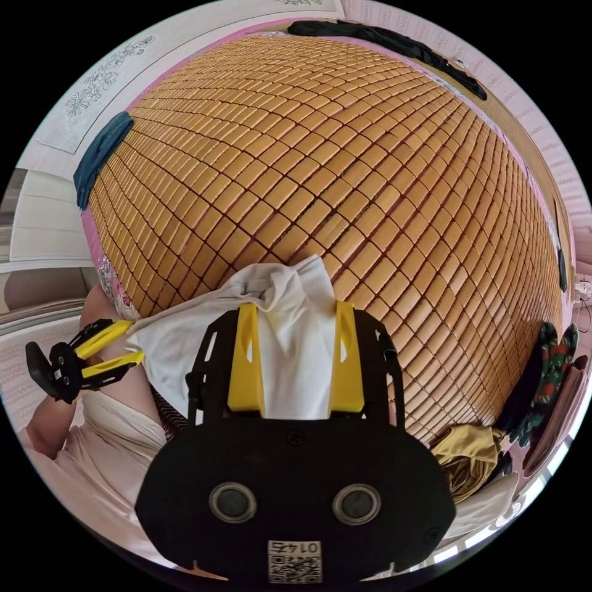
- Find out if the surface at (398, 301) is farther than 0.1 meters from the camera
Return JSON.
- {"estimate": true}
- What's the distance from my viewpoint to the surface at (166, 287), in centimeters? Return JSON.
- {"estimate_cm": 17.8}
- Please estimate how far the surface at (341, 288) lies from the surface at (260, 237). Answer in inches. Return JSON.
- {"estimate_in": 3.8}
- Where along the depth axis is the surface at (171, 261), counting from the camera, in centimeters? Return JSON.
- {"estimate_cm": 17.4}
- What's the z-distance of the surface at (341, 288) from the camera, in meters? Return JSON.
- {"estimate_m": 0.165}
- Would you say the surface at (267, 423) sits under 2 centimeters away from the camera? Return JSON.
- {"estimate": false}
